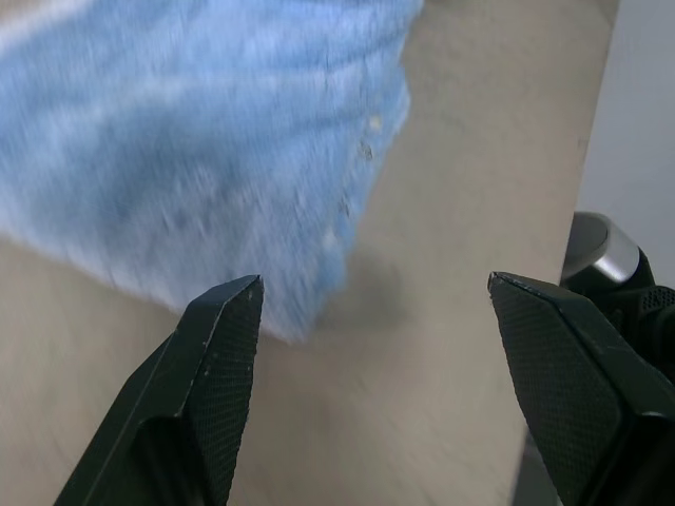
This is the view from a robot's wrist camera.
**Question:** Tell me by how much point x=505, y=98 is farther from the camera than point x=80, y=91. Use mm. Leave out the unit.
**Answer:** 91

**Question:** In terms of distance from the camera, by what margin does point x=285, y=188 exceed point x=147, y=224? Use mm. Leave out the unit.
**Answer:** 21

**Question:** For this photo, is point x=22, y=464 or point x=552, y=422 closer to the camera?
**Answer:** point x=552, y=422

**Question:** Tell me the distance between point x=552, y=422 and point x=285, y=188. Use mm. Leave out the unit.
**Answer:** 115

